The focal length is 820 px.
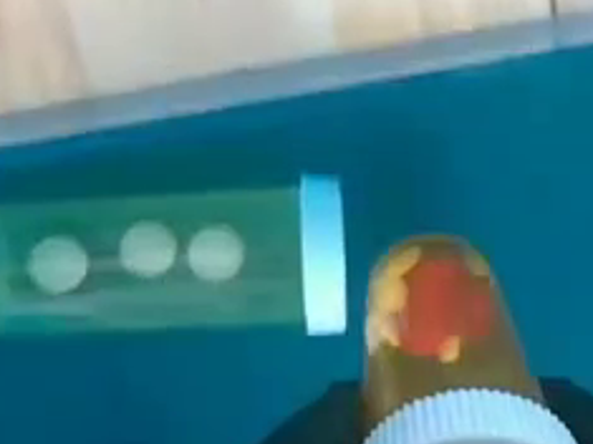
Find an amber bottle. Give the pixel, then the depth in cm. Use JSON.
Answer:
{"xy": [437, 319], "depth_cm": 9.5}

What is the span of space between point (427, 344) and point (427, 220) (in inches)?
2.68

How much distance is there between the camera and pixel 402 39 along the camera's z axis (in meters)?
0.15

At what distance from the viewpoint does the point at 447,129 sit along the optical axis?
15.1 cm

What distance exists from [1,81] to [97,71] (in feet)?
0.05

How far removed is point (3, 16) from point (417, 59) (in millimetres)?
70

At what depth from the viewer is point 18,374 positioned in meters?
0.16

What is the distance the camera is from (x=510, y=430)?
7.2cm

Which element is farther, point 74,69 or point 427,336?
point 74,69

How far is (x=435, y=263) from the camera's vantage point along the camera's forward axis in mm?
108

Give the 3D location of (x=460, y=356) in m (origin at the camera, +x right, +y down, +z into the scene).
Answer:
(0.018, 0.015, 0.087)

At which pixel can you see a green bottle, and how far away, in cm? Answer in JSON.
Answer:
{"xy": [150, 261], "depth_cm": 14.5}

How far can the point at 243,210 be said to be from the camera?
0.14m

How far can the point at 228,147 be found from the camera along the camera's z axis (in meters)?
0.15

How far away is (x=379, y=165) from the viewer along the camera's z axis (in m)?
0.15

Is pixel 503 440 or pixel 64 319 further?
pixel 64 319

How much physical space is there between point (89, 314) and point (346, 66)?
0.06 m

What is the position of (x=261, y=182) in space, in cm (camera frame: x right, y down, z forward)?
(-0.6, -0.7, 15.3)

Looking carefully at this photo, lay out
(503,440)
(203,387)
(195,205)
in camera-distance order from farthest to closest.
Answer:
(203,387) → (195,205) → (503,440)
